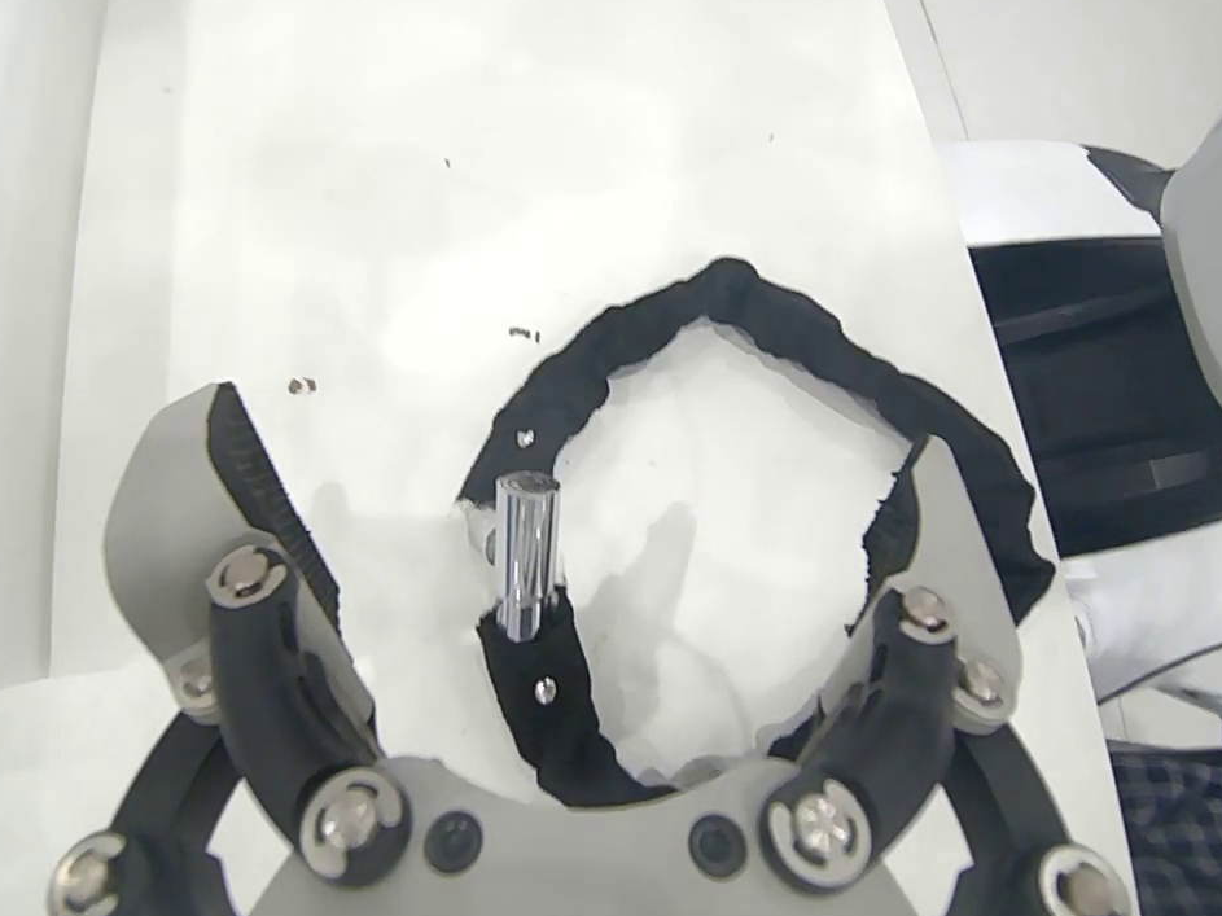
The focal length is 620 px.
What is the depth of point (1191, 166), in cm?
28.8
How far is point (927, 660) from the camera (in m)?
0.077
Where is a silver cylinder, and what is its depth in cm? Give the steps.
Location: (524, 549)
Endpoints: (522, 473), (522, 641)
Size in pixels = 641 − 473 = 168 px
Real size ≈ 4.9 cm
Distance = focal length × real size ÷ size in pixels = 620 × 4.9 ÷ 168 = 18.1 cm
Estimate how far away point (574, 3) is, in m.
0.278
